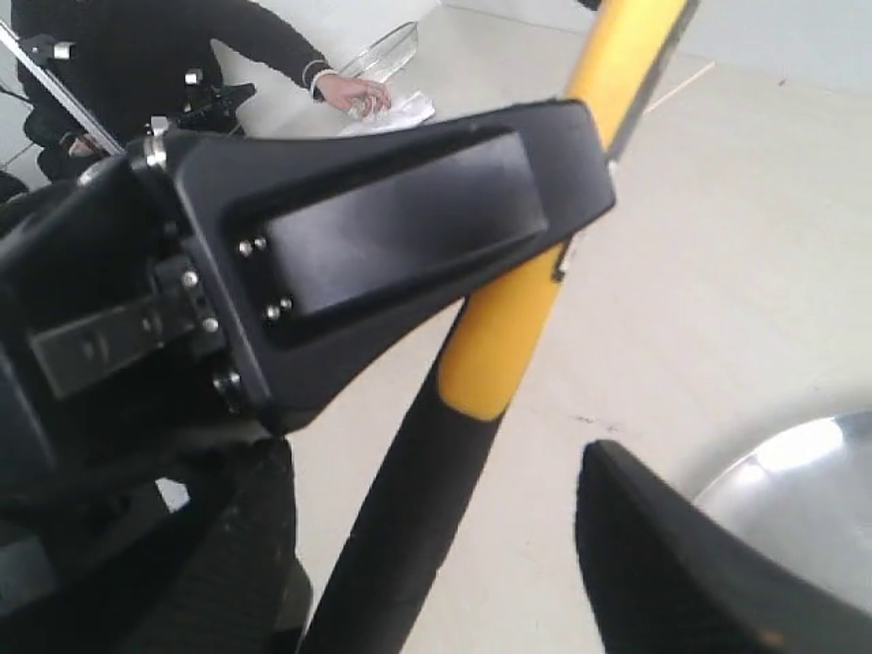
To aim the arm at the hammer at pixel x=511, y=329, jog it 1.4 cm right and 2.3 cm up.
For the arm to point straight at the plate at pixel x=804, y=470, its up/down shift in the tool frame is 14.6 cm down.
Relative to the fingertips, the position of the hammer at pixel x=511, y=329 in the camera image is higher.
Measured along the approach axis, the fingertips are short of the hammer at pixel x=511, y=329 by 2.0 cm.
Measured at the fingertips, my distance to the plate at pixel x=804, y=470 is 33.2 cm.
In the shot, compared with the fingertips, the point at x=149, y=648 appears lower.
